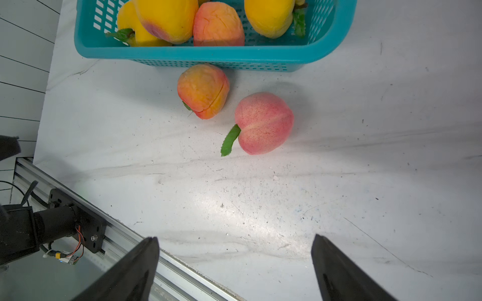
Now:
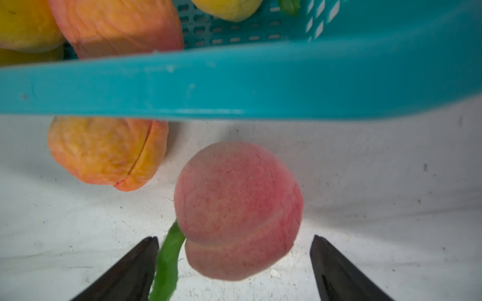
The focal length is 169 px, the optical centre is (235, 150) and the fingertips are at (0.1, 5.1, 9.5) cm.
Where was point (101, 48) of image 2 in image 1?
[212, 44]
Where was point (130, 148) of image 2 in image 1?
[214, 92]
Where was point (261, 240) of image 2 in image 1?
[273, 123]
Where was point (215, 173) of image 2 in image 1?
[254, 98]
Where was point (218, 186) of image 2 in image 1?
[256, 101]
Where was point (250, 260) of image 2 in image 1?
[269, 131]
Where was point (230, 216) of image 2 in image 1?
[261, 111]
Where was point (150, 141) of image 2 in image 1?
[222, 92]
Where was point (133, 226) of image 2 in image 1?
[194, 149]
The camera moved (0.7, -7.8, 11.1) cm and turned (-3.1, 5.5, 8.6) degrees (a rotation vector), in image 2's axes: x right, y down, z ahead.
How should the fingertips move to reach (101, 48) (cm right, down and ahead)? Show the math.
Same point in image 1: (212, 44)
Lens distortion: small
Corrected for the turn = (212, 44) rotated by (3.1, -5.5, -8.6) degrees = (177, 34)
Disparity in x = 177 - 101 = 76 px
Pixels from centre = 177 - 235 = -58 px
Depth = (focal length · move right - pixels from centre · move ahead) / disparity = (169 · 0.7 - (-58) · 11.1) / 76 = (118.3 - (-643.8)) / 76 = 762.1 / 76 = 10.0 cm
Right of the camera ≈ -7.9 cm
Down from the camera ≈ -5.7 cm
From the fingertips = (right, down, depth) - fingertips = (-7.9, -5.7, 10.0) - (0.1, 5.1, 9.5) = (-8.0, -10.8, 0.5) cm
Would the fingertips close on that exact spot? no
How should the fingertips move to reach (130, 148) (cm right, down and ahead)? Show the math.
Same point in image 1: (214, 92)
Lens distortion: small, but non-square pixels can throw off triangulation
Depth ≈ 10.9 cm
Right of the camera = (x - centre x) · depth / focal length = (130 - 235) · 10.9 / 169 = -6.8 cm
Down from the camera = (y - centre y) · depth / focal length = (148 - 150) · 10.9 / 169 = -0.1 cm
From the fingertips = (right, down, depth) - fingertips = (-6.8, -0.1, 10.9) - (0.1, 5.1, 9.5) = (-6.9, -5.2, 1.4) cm
Would the fingertips close on that exact spot? no
